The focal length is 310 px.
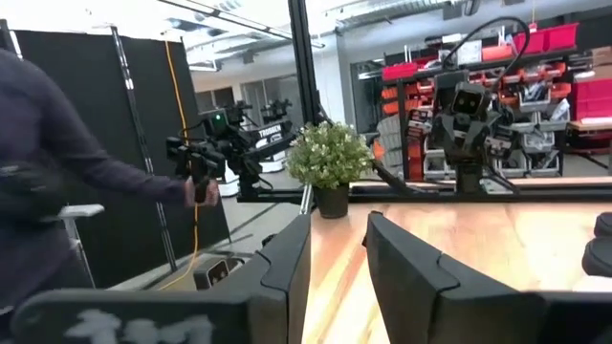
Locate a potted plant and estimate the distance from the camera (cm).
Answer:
(329,156), 64.3 cm

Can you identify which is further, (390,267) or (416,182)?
(416,182)

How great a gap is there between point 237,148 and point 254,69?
15.128ft

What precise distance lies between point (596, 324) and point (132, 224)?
2.59 metres

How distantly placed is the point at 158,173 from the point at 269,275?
2.58 metres

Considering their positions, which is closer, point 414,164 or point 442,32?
point 414,164

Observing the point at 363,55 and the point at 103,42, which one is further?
the point at 363,55

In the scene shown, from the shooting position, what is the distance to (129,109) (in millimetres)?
2190

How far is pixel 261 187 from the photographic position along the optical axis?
0.96 metres

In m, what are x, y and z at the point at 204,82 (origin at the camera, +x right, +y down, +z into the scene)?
(-1.696, -1.496, 5.043)

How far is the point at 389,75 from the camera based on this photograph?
2698 millimetres

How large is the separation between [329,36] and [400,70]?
298.6 cm

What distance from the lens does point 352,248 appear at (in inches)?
22.12

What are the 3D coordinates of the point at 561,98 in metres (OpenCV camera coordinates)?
(1.555, -0.459, 1.865)

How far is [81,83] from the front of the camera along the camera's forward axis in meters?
1.94

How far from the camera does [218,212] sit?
2910 millimetres

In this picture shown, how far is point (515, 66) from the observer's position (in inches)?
76.43

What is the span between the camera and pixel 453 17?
456.6 centimetres
